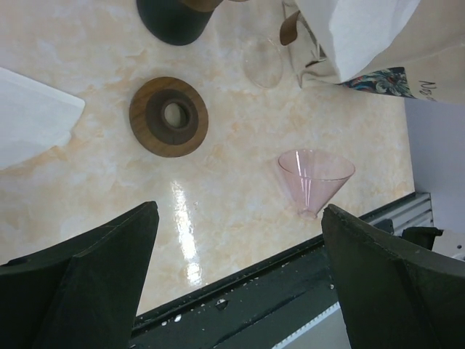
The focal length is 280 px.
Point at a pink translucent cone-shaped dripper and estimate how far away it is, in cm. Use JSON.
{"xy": [333, 170], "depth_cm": 53.9}
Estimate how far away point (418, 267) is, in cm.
6.9
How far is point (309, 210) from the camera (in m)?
0.491
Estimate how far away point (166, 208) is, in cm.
35.7
